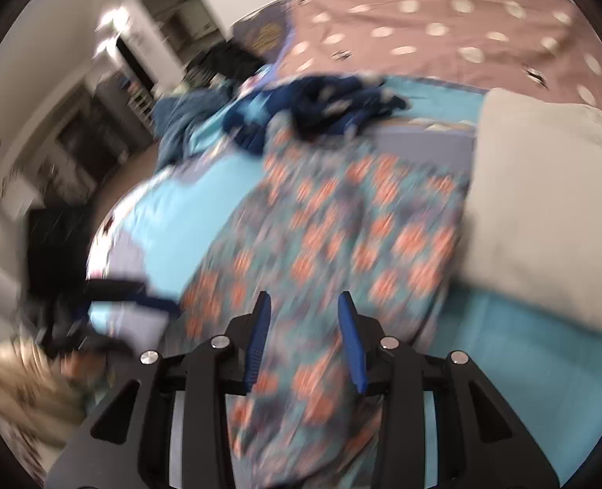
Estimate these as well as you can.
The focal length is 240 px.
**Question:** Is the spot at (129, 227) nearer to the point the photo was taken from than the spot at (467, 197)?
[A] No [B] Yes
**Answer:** [A] No

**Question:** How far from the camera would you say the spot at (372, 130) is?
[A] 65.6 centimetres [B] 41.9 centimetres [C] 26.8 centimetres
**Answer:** [C] 26.8 centimetres

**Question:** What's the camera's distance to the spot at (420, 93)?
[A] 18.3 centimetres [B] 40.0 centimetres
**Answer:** [B] 40.0 centimetres

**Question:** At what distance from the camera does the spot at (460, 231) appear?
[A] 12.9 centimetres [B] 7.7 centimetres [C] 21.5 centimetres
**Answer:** [A] 12.9 centimetres

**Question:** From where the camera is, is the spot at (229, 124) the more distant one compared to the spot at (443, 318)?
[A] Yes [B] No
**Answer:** [A] Yes

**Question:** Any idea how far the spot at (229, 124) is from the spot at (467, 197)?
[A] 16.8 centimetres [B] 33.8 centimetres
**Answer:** [B] 33.8 centimetres

